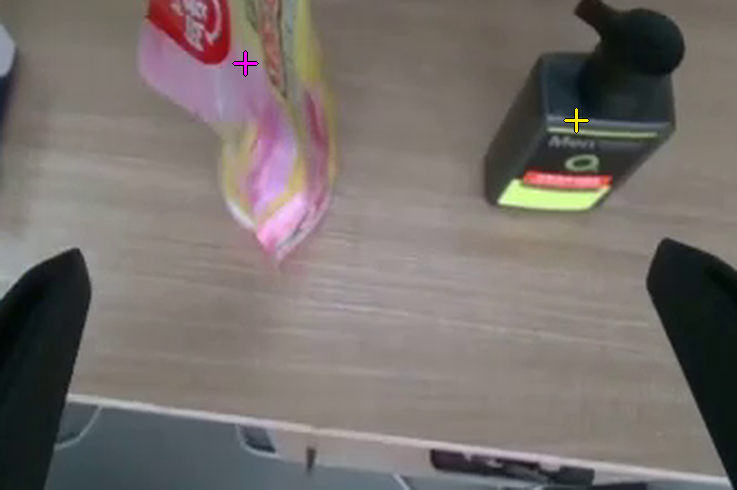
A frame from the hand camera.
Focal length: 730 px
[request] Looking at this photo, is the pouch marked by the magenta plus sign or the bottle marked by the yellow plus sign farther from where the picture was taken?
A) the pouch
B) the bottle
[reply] B
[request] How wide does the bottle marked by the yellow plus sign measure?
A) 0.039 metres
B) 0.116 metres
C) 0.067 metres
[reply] C
